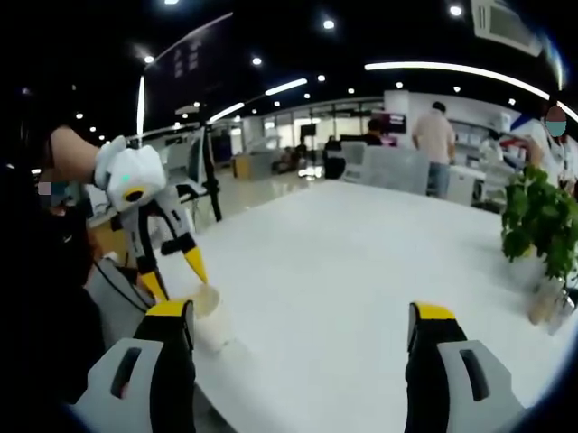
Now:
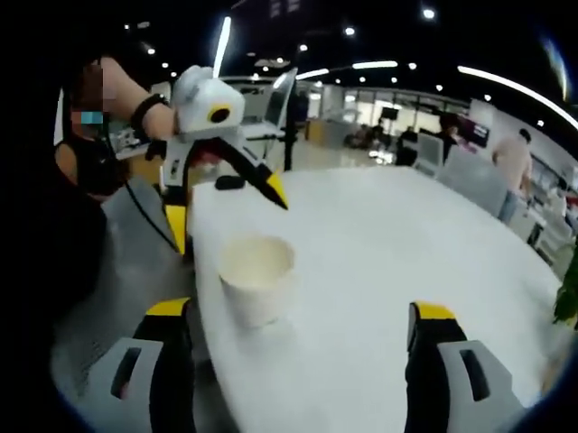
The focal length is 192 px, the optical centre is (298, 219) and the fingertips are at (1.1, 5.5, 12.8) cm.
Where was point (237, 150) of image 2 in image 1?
[167, 217]
